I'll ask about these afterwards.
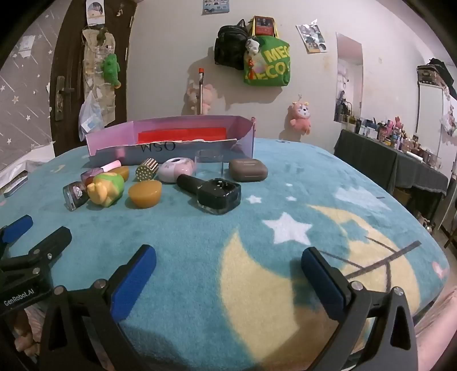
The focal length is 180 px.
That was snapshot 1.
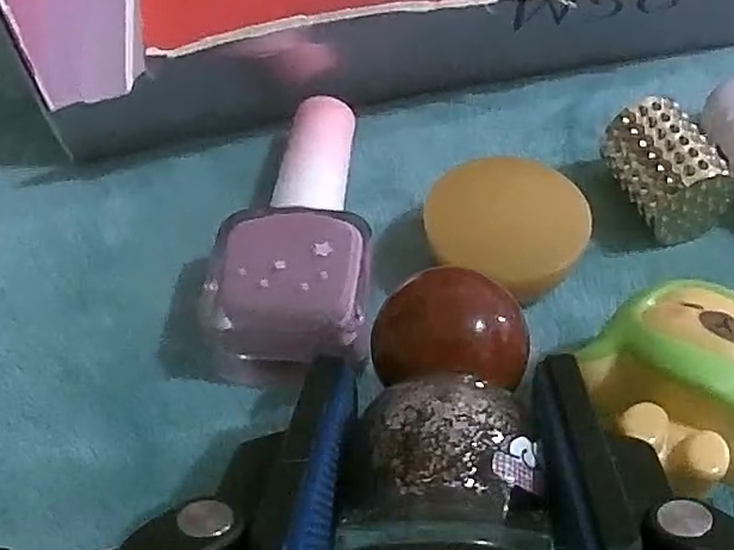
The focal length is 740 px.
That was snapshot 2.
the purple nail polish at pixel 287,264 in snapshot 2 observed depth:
15cm
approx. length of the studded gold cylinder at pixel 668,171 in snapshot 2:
4cm
